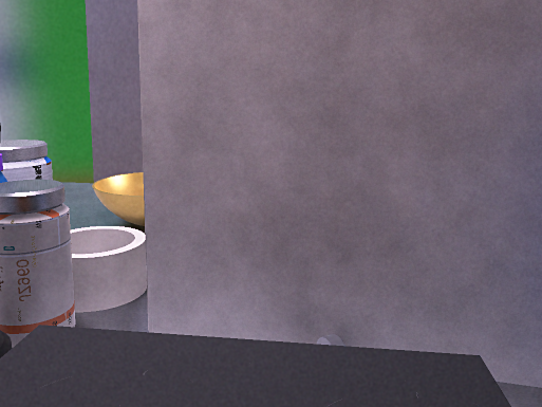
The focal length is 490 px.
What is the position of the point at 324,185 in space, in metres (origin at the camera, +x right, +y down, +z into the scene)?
(0.036, -0.013, 0.331)

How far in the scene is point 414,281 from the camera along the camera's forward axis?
1.093ft

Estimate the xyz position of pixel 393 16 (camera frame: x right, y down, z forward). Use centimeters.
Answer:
(7.6, -11.6, 29.7)

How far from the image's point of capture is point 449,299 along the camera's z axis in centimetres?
33.1

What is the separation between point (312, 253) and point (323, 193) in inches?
1.68

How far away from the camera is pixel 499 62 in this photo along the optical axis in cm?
29.2

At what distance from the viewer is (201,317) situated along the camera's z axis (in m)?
0.374

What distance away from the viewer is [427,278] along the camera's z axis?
33.1 cm

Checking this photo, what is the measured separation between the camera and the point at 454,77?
0.299 m

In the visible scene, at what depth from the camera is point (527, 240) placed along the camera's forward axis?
1.024 feet

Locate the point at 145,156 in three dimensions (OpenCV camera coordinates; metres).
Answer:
(-0.093, -0.034, 0.354)

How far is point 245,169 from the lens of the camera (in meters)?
0.340

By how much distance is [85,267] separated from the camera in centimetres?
41.0
